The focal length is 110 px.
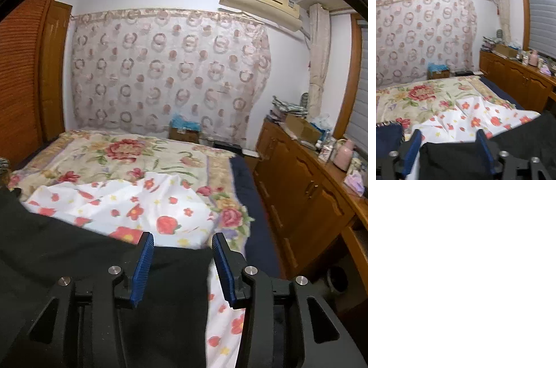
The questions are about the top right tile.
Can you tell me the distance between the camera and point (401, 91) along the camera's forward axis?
3.283 feet

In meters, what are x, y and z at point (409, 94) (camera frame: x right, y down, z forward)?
(-0.516, 0.033, 0.964)

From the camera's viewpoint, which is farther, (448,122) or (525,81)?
(525,81)

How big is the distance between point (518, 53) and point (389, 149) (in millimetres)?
1956

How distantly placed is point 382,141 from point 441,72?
5.347 feet

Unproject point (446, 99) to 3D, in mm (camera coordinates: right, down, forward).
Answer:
(-166, 82, 936)

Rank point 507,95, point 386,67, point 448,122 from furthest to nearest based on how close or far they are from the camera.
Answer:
1. point 386,67
2. point 507,95
3. point 448,122

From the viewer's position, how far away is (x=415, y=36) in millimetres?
1539

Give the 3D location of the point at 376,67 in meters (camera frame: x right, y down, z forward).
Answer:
(-1.421, -0.423, 1.417)

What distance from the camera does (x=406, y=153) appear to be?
6.5 centimetres

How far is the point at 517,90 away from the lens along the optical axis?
1.539 meters

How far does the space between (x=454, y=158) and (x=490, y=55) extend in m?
1.933

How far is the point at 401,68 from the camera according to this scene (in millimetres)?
1635

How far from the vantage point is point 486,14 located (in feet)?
6.084

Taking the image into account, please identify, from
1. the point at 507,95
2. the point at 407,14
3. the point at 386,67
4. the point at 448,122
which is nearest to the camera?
the point at 448,122

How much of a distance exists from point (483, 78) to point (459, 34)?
94.9 cm

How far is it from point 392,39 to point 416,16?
20.80 inches

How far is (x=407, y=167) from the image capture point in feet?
0.187

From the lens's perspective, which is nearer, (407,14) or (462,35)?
(407,14)

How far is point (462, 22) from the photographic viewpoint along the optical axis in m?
1.744

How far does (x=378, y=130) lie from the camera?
17.7 cm

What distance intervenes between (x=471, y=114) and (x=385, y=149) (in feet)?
1.850

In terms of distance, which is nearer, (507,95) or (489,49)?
(507,95)
